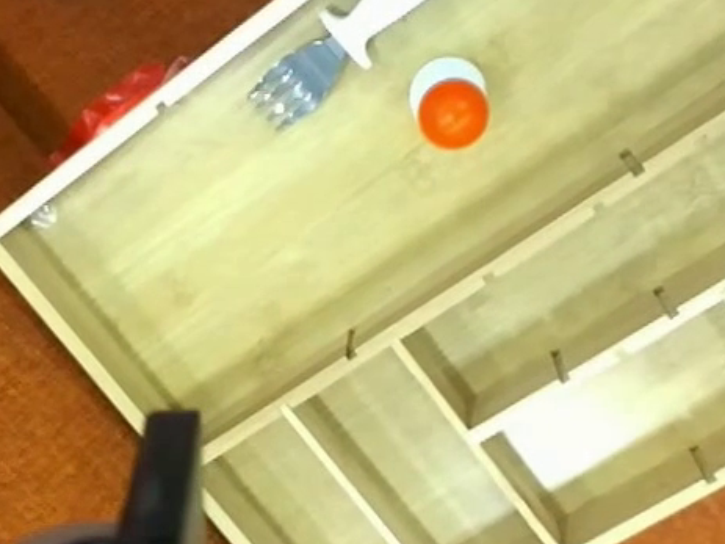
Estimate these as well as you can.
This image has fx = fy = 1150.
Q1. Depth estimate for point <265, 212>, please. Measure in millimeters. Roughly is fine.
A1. Seen from the camera, point <265, 212> lies at a depth of 558mm.

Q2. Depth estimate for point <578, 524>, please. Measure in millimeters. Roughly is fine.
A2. Seen from the camera, point <578, 524> lies at a depth of 587mm.

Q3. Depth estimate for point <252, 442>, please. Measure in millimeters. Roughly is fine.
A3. Seen from the camera, point <252, 442> lies at a depth of 598mm.

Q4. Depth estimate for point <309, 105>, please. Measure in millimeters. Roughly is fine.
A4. Seen from the camera, point <309, 105> lies at a depth of 532mm.

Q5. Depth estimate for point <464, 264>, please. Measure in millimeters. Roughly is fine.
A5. Seen from the camera, point <464, 264> lies at a depth of 546mm.

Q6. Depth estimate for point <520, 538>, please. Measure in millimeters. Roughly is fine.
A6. Seen from the camera, point <520, 538> lies at a depth of 603mm.

